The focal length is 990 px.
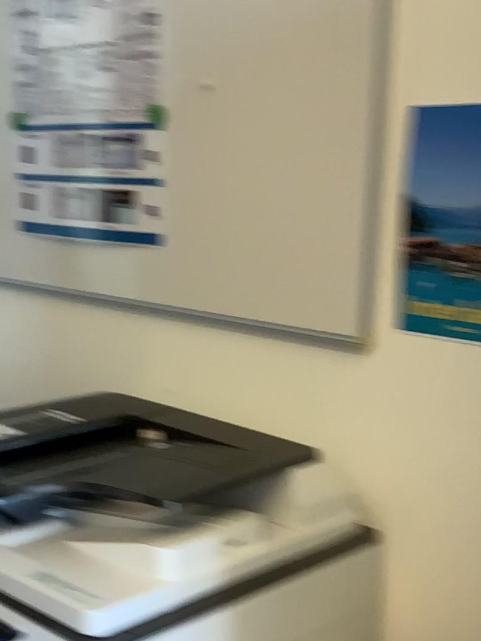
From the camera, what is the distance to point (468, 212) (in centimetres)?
125

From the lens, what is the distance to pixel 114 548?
119 centimetres

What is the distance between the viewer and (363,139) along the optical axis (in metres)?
1.34

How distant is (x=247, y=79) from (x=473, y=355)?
53 cm

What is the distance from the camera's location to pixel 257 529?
1.23 m

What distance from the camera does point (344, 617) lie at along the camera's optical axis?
133 cm

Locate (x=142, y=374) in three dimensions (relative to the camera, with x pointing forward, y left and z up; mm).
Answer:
(1760, 176, -96)

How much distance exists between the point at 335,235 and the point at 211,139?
0.90 feet

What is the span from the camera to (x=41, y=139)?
1.79m

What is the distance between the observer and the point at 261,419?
5.11 feet

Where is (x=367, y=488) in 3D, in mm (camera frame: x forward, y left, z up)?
(1398, -180, -239)

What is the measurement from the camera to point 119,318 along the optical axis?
1770mm

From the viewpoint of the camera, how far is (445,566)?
1.33m

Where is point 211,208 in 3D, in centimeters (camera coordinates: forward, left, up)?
(157, 5, 18)
